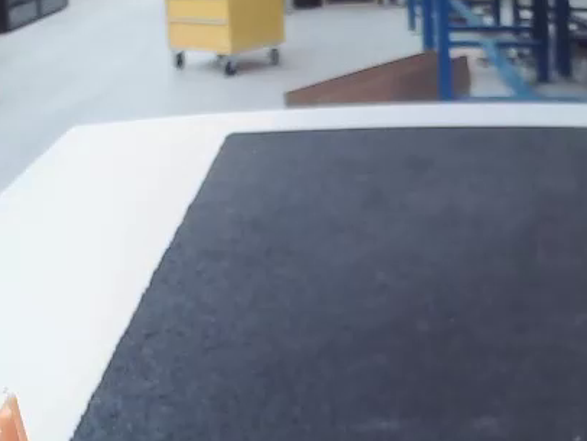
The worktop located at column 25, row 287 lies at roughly 67 cm from the camera.
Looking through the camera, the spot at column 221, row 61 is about 524 cm away.
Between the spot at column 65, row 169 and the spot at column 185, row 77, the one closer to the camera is the spot at column 65, row 169.
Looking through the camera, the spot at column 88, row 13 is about 809 cm away.
